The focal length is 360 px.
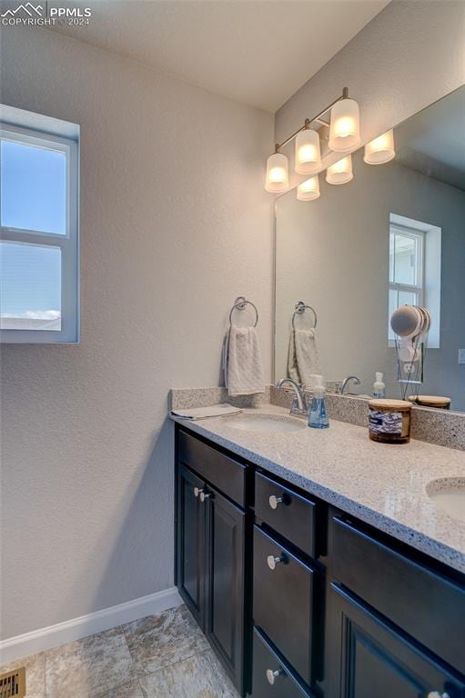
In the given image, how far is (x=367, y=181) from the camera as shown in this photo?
4.65 ft

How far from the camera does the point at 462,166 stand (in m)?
1.10

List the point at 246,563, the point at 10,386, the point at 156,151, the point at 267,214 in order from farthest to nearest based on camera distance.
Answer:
1. the point at 267,214
2. the point at 156,151
3. the point at 10,386
4. the point at 246,563

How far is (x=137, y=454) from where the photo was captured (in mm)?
1601

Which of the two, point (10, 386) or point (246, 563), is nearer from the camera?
point (246, 563)

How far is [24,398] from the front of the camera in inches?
54.6

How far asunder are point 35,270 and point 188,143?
90 centimetres

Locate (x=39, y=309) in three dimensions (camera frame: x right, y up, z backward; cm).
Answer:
(-80, 16, -150)

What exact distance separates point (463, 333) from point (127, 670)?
165cm

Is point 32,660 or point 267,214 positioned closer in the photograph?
point 32,660

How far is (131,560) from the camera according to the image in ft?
5.19

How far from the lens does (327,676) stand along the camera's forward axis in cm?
79

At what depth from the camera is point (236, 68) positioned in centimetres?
159

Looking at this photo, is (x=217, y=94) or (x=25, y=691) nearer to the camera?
(x=25, y=691)

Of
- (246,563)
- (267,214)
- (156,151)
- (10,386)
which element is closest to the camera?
(246,563)

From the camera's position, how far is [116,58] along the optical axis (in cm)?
153

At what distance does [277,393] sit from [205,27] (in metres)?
1.58

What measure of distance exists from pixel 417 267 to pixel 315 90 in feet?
3.32

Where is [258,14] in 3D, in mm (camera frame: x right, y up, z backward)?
(98, 1244, -1348)

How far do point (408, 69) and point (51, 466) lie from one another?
1.95 m

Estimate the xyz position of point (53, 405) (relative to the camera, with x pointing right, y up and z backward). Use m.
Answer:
(-0.71, -0.23, -1.44)

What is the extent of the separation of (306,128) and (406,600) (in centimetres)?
172

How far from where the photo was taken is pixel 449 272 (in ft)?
3.73
